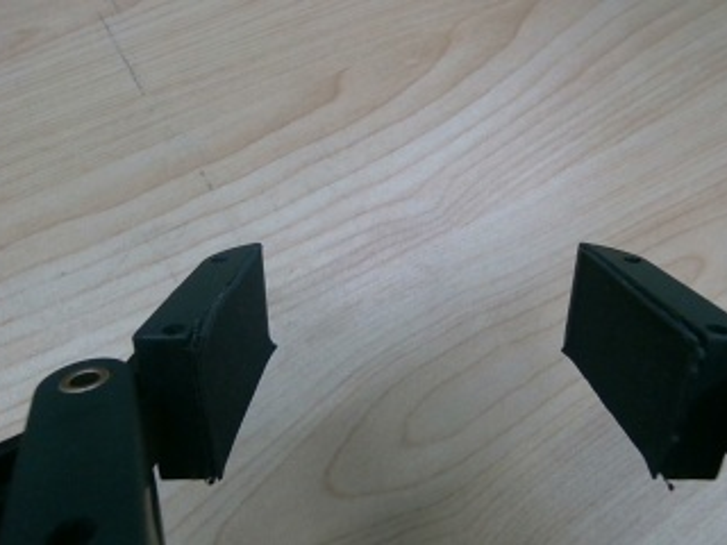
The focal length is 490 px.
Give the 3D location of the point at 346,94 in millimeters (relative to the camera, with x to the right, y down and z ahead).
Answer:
(-6, -67, 185)

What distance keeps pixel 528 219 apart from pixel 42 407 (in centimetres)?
13.3

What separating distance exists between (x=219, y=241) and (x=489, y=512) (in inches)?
4.20

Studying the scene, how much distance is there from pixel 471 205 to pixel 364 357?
0.199 feet

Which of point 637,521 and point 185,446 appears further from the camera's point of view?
point 637,521

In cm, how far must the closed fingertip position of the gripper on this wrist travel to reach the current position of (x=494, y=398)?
3.5

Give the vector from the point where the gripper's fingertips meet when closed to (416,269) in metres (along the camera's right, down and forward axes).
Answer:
(0.003, -0.009, 0.033)

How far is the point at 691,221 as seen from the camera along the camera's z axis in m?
0.15

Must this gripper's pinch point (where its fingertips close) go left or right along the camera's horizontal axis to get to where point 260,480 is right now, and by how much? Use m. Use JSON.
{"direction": "left", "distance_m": 0.038}

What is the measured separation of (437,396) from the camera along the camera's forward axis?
0.418 feet

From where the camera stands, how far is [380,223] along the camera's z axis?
154mm

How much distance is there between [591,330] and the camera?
0.10m

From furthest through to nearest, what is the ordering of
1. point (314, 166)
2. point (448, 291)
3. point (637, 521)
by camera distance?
point (314, 166) > point (448, 291) > point (637, 521)

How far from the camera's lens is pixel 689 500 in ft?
0.37

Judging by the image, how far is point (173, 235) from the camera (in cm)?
15.6

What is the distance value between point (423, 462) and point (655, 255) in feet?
0.30

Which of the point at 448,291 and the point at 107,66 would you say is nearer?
the point at 448,291

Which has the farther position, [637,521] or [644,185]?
[644,185]

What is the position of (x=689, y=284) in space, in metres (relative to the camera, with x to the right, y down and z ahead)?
(0.095, 0.004, 0.140)

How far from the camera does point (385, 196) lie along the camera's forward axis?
160 mm

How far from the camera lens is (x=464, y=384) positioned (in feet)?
0.42

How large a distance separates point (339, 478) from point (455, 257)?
0.07m

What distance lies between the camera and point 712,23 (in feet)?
0.65

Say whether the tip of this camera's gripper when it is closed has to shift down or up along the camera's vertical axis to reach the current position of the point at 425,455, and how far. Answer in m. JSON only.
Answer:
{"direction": "down", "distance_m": 0.037}

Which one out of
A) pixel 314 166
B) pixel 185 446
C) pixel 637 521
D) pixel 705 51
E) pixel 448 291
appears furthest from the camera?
pixel 705 51

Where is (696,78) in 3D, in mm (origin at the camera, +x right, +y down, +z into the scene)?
(127, -74, 183)

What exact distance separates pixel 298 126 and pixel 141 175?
56 mm
